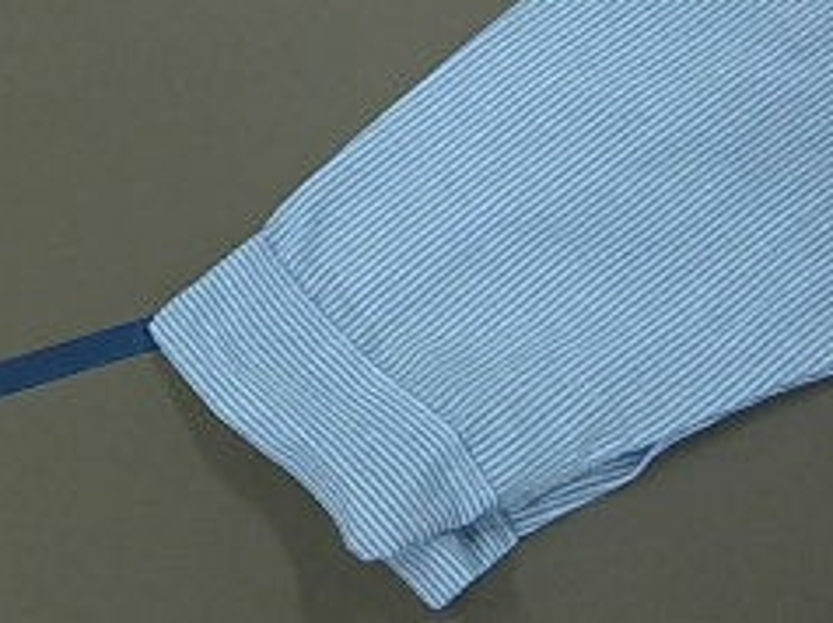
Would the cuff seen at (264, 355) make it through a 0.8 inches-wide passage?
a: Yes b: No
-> b
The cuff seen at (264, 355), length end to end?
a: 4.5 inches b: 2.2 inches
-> a
